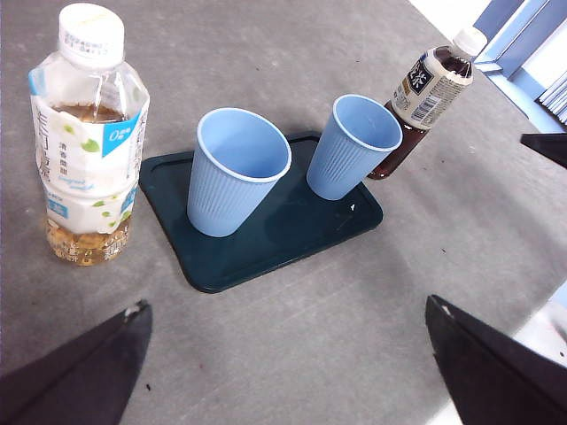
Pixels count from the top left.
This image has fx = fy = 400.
Could you tell me how far to the left or right the blue cup seen at <349, 158> is from the fingers?
Right 6.3 centimeters.
Could you tell me how far to the left or right the bottle seen at <89, 96> is from the fingers?
Left 11.0 centimeters.
Could you tell me how far to the left or right the label seen at <430, 88> is from the fingers?
Right 14.8 centimeters.
How much approach distance remains between the fingertips and the label seen at <430, 88>?
34.7 centimeters.
